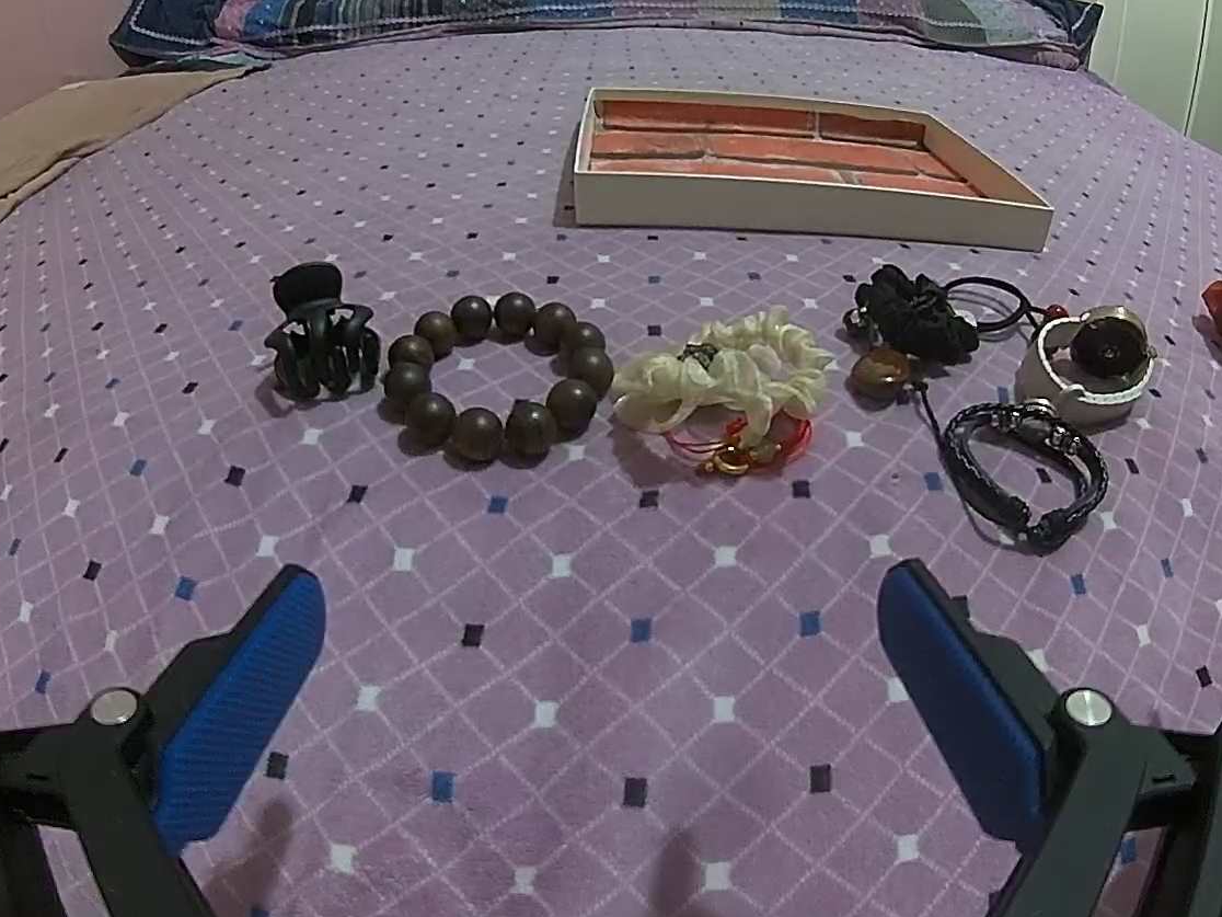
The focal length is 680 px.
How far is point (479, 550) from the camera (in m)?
0.215
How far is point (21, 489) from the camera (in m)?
0.218
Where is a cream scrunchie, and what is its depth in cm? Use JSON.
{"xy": [793, 382], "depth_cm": 22.9}
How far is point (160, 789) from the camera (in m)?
0.054
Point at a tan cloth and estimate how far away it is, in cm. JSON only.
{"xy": [38, 135], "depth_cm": 68.1}
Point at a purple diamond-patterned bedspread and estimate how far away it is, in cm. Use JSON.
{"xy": [604, 788], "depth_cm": 15.4}
